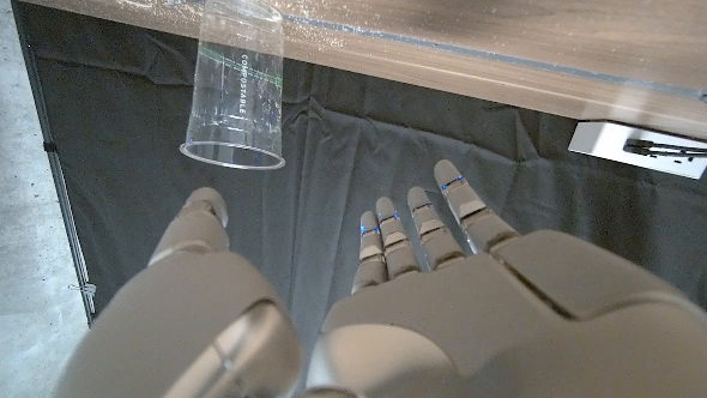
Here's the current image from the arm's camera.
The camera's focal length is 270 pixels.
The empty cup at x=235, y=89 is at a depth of 0.22 m.
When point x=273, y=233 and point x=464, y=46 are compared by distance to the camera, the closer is point x=464, y=46.
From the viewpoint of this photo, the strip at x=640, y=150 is 0.35 m away.
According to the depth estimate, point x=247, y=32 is 0.22 m from the camera.
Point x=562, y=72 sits 0.21 m from the camera.
